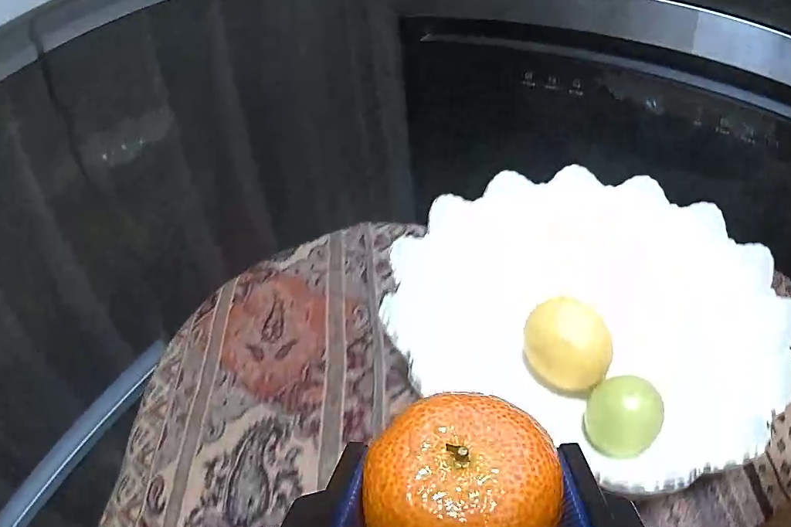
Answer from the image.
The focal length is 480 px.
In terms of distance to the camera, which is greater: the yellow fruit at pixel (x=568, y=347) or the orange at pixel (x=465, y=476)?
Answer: The yellow fruit
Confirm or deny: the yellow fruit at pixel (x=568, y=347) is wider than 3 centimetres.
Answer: Yes
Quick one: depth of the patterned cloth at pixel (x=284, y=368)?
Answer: About 33.7 centimetres
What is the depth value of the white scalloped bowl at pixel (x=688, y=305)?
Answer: About 34.2 centimetres
